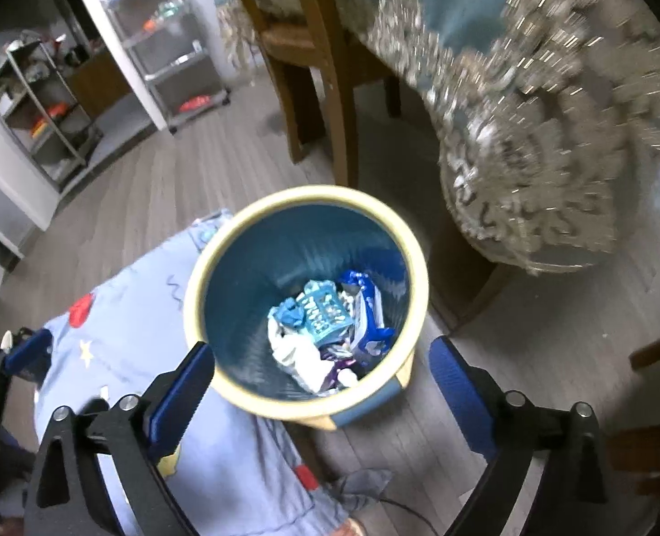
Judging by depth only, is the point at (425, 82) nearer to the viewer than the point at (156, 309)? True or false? True
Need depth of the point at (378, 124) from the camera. 812 millimetres
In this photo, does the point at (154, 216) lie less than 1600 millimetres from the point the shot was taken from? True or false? True
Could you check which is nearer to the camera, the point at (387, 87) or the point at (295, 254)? The point at (295, 254)
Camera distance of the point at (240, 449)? 224 millimetres
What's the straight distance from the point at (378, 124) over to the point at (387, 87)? 131 millimetres
